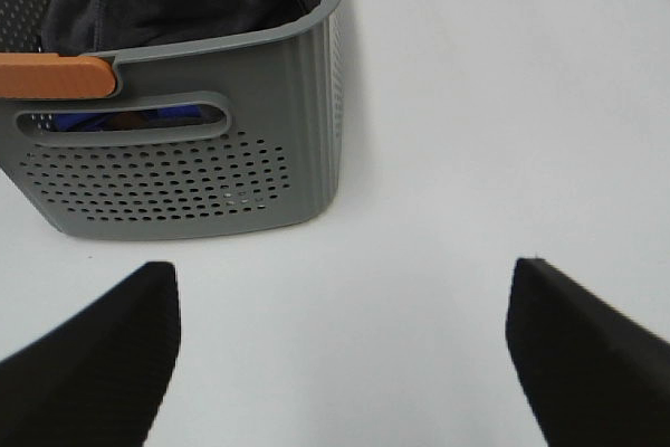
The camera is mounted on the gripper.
[request] Cropping away the half of the image with the part of the grey basket at (179,180), which half would be kept, right or left?
[reply] right
[request] Would the grey basket at (179,180) have to move leftward in the picture to reach its centre?
[reply] no
[request] To push the orange grip off the farther of the photo's left and right edges, which side of it do I poke, left or right?
[reply] left
